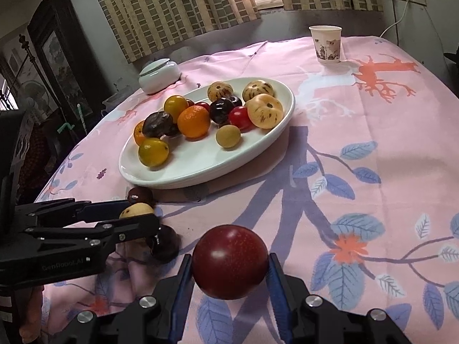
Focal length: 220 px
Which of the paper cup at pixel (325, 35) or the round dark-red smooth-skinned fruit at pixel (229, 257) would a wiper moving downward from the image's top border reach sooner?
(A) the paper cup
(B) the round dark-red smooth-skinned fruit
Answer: A
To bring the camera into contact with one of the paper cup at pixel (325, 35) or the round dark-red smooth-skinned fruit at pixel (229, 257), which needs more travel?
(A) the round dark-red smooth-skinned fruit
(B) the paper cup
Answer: B
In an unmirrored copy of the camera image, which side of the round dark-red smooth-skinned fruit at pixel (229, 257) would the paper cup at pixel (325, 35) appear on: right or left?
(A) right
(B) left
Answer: A
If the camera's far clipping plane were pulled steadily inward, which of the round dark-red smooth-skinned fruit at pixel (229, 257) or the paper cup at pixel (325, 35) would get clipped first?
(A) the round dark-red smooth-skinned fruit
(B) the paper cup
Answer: B
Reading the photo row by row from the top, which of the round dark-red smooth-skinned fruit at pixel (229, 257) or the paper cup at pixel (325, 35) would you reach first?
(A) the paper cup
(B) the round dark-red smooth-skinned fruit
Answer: A
